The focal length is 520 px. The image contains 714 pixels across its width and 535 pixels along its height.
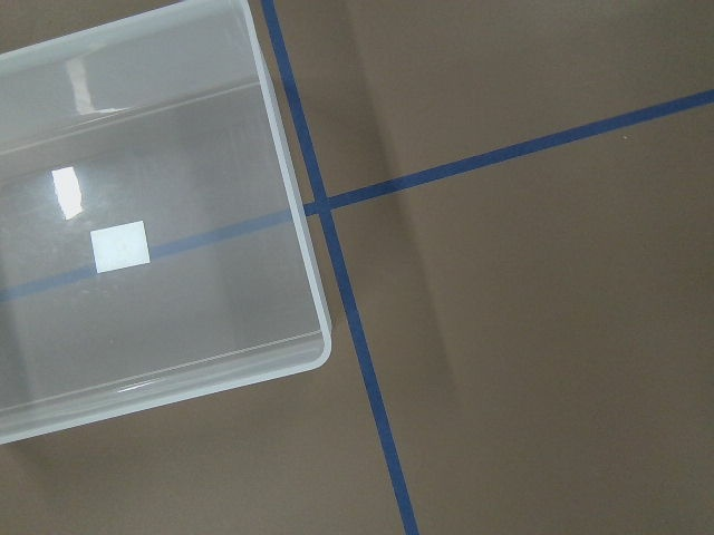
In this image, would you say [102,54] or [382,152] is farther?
[382,152]

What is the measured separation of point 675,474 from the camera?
1.288 ft

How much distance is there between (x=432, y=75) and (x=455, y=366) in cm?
23.2

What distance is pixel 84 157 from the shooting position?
1.402ft

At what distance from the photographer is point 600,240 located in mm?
403

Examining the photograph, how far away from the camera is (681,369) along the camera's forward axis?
15.59 inches

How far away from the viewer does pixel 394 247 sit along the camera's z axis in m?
0.411

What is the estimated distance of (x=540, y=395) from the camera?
0.400 metres

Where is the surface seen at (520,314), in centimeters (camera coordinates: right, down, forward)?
(12.7, 3.5, 40.4)

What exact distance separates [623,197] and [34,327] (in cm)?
48.3

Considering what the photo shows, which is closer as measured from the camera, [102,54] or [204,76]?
[102,54]

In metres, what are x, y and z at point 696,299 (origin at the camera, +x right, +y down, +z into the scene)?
(0.261, 0.022, 0.398)

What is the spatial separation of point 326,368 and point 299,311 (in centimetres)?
5.0

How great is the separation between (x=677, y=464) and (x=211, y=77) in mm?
472

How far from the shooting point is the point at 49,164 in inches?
16.88

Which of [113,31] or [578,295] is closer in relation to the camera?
[113,31]

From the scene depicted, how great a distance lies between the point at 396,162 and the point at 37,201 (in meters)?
0.297

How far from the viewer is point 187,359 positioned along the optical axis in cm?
41.5

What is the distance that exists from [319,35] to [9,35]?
0.266 m

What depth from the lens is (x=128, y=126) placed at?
427mm

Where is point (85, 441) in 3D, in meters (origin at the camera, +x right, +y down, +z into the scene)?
(-0.219, 0.138, 0.416)
